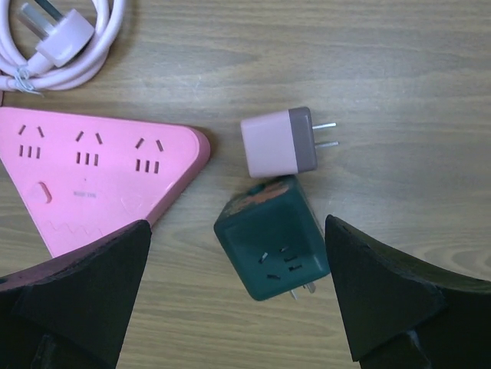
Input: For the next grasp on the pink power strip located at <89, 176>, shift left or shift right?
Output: left
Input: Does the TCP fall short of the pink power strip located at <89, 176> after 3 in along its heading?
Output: no
